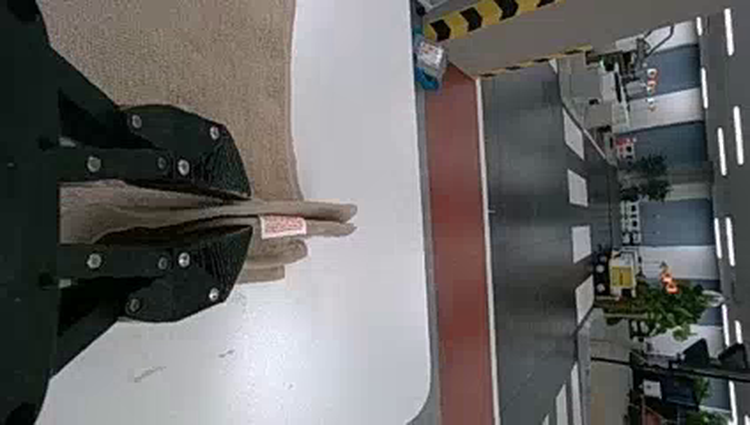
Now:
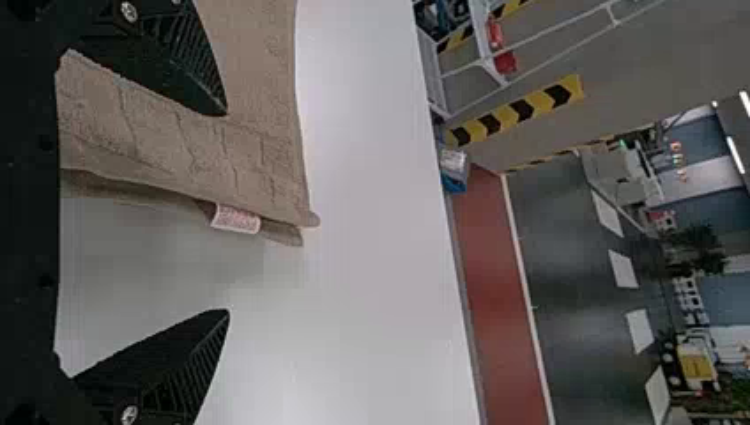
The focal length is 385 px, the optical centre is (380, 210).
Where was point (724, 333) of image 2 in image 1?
[650, 252]
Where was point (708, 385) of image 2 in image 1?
[626, 292]
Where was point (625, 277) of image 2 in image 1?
[578, 195]
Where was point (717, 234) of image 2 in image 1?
[668, 164]
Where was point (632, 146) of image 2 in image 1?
[611, 68]
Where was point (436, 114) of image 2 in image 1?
[418, 3]
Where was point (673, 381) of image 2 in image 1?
[599, 288]
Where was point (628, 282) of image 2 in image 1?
[580, 200]
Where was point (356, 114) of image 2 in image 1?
out of view
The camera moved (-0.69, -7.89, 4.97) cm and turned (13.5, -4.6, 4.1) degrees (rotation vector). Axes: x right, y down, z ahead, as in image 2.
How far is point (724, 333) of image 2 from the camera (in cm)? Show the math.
Same point in image 1: (650, 252)
Lens distortion: small
With the camera's turn undone = (650, 252) rotated by (-13.5, 4.6, -4.1) degrees = (721, 331)
Disparity in x = 721 − 724 = -3 px, too small to triangulate
Depth by eye ≈ 1127.1 cm
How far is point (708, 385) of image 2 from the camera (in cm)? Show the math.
Same point in image 1: (626, 292)
Lens distortion: small
With the camera's turn undone = (626, 292) rotated by (-13.5, 4.6, -4.1) degrees = (704, 380)
Disparity in y = 380 − 385 = -5 px, too small to triangulate
Depth by eye ≈ 659.2 cm
